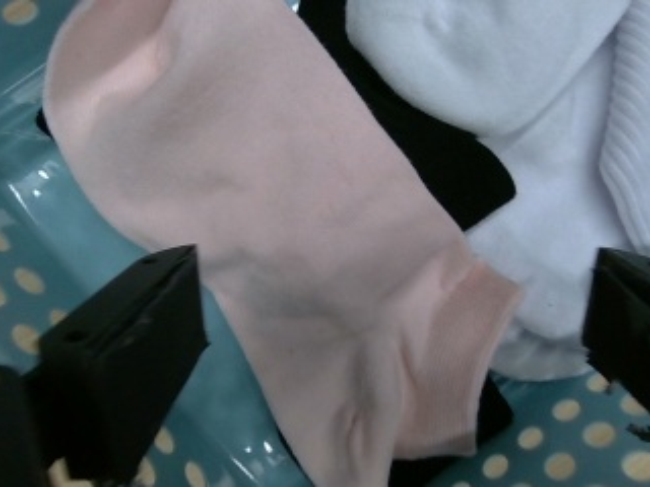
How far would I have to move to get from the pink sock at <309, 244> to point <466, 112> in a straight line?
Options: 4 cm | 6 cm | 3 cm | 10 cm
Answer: 6 cm
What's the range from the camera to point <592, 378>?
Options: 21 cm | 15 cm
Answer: 15 cm
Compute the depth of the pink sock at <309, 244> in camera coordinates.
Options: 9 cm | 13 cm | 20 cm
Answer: 13 cm
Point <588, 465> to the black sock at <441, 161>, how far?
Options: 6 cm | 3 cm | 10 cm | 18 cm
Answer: 10 cm
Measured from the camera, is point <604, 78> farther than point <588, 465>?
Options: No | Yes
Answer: Yes
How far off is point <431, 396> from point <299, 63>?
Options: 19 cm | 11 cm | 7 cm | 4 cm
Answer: 11 cm
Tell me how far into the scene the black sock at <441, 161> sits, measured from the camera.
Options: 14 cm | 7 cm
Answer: 14 cm
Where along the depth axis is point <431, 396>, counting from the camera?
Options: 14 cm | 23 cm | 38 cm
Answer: 14 cm
